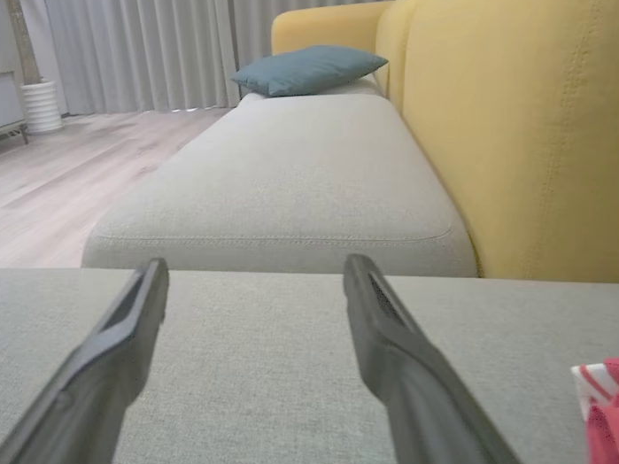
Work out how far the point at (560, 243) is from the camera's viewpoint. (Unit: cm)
Maybe 49.2 cm.

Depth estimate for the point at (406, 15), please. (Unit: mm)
1493 mm.

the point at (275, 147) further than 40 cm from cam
yes

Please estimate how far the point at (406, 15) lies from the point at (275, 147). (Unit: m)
0.929 m or so.

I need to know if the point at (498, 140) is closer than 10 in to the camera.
no

